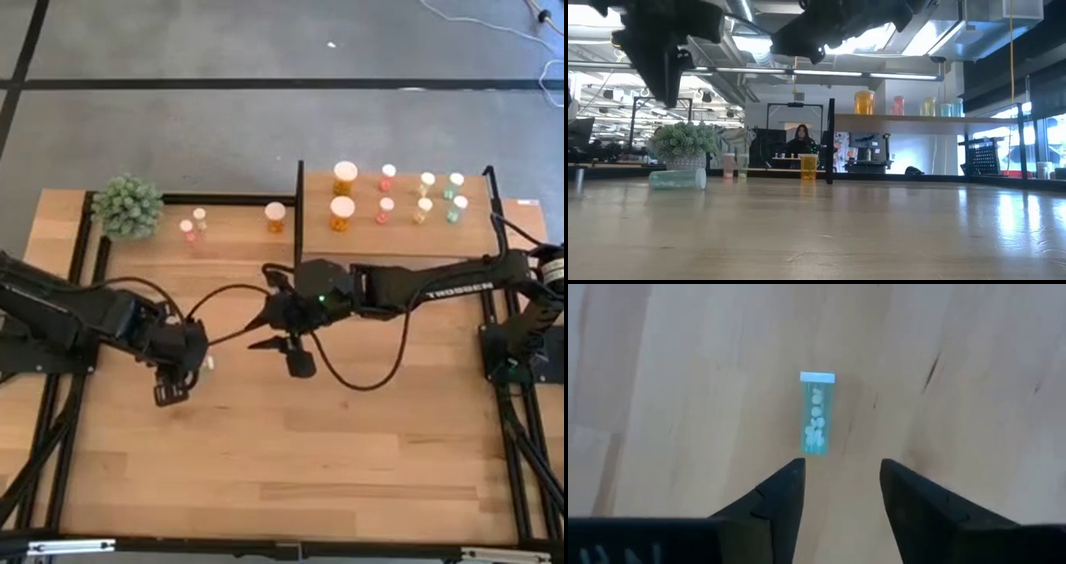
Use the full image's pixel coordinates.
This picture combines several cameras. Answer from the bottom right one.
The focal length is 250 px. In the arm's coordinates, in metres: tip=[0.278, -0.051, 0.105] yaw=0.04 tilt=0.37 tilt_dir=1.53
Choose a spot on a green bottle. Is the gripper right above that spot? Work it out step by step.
Green bottle: pixel (815, 413)
Spot straight below the gripper: (827, 451)
Offset right in the image ≈ -0.010 m
Offset up in the image ≈ 0.032 m
Image right, in the arm's axes = (cos(yaw), sin(yaw)) = (cos(0.04), sin(0.04)) = (0.999, 0.040)
Image up, in the arm's axes = (-sin(yaw), cos(yaw)) = (-0.040, 0.999)
Move = offset right × image right + offset up × image up = -0.010 × (0.999, 0.040) + 0.032 × (-0.040, 0.999) = (-0.011, 0.032) m
Goal = tip + move = (0.278, -0.051) + (-0.011, 0.032) = (0.267, -0.019) m
Length of the move = √((-0.011)² + 0.032²) = 0.034 m
Lined up (within 0.02 m)? 0.034 ≥ 0.02, so no
